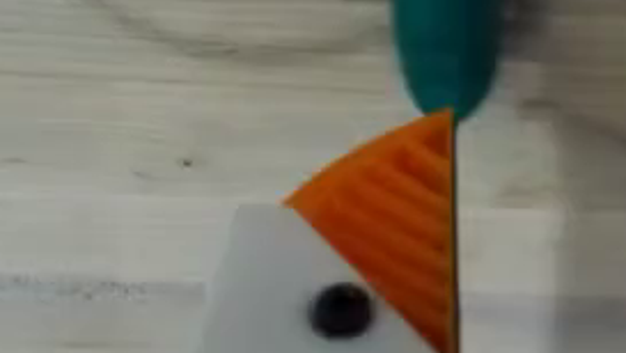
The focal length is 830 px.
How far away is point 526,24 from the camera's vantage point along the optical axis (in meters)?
0.266

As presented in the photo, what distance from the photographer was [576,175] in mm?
299

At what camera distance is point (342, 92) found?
29.7 cm

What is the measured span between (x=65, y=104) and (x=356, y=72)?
4.29 inches

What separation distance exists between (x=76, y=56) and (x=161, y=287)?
11.2 centimetres

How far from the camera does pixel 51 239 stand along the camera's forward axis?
367 mm

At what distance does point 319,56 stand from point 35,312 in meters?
0.191

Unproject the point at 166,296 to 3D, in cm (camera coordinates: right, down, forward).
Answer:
(-6.1, 5.1, 37.7)

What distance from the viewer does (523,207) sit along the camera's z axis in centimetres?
31.2

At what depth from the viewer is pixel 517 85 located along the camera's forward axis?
0.921 feet

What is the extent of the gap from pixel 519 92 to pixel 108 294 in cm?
20.2

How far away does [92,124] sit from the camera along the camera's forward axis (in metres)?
0.326

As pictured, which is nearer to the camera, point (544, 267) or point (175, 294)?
point (544, 267)

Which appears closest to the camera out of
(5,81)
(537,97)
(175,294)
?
(537,97)

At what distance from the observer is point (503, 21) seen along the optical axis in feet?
0.825

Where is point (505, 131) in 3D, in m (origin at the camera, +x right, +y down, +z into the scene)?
(0.069, -0.016, 0.293)

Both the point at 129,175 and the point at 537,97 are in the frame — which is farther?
the point at 129,175

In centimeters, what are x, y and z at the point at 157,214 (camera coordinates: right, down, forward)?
(-6.0, 1.4, 34.8)

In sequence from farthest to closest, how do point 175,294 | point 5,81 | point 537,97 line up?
point 175,294 → point 5,81 → point 537,97

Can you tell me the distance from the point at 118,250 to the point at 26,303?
0.193 feet

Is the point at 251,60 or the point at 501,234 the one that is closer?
the point at 251,60

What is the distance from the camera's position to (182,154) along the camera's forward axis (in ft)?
1.072
